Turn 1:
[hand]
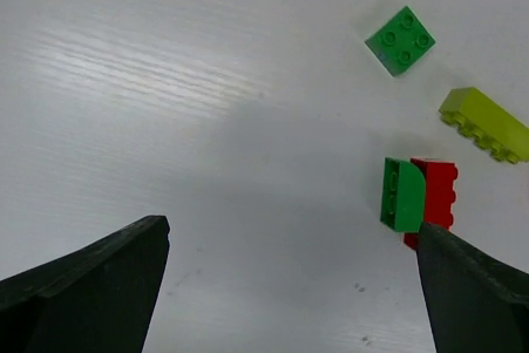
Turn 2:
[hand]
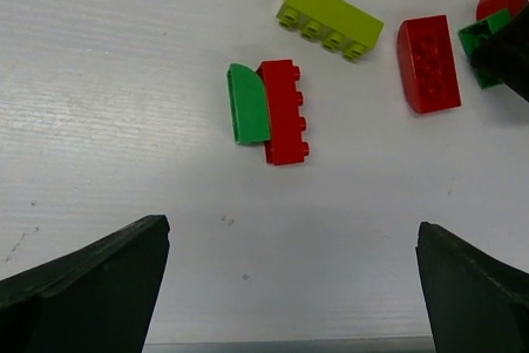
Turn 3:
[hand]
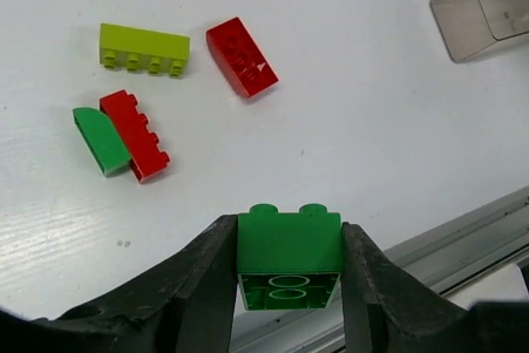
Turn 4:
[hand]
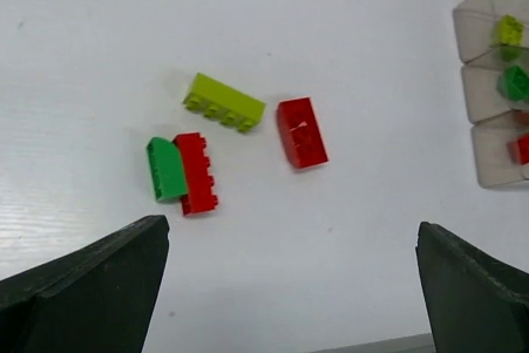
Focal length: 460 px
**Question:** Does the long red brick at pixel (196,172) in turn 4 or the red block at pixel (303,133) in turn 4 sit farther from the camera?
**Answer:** Farther: the red block

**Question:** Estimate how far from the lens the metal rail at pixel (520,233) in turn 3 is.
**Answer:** Its depth is about 20.2 inches.

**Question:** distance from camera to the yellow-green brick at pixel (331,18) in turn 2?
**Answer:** The camera is 11.2 inches from the yellow-green brick at pixel (331,18) in turn 2.

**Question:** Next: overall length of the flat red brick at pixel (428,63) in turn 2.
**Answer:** Somewhere around 2.5 inches.

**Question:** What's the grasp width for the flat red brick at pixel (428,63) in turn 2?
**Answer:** Approximately 1.5 inches.

